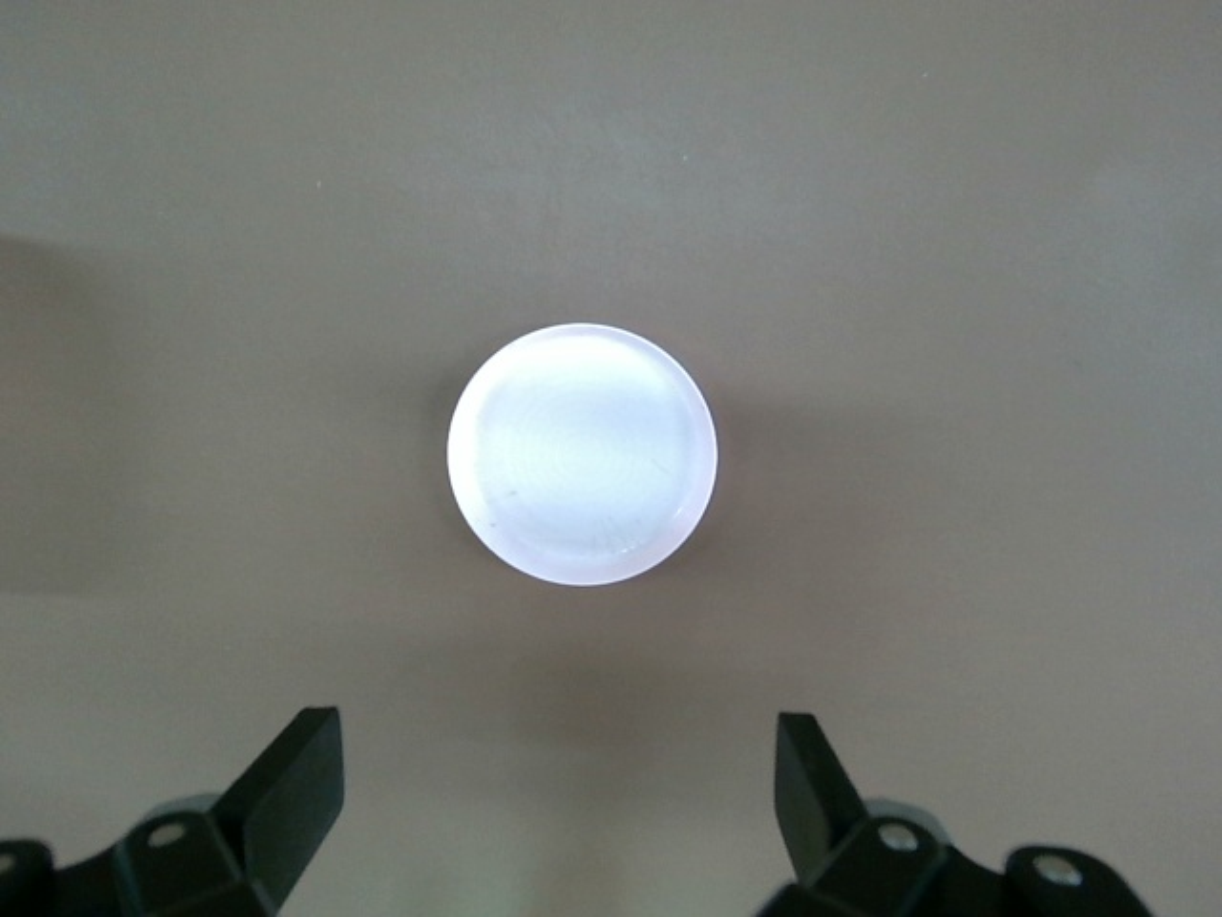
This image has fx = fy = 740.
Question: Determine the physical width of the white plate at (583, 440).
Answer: Roughly 18.2 cm

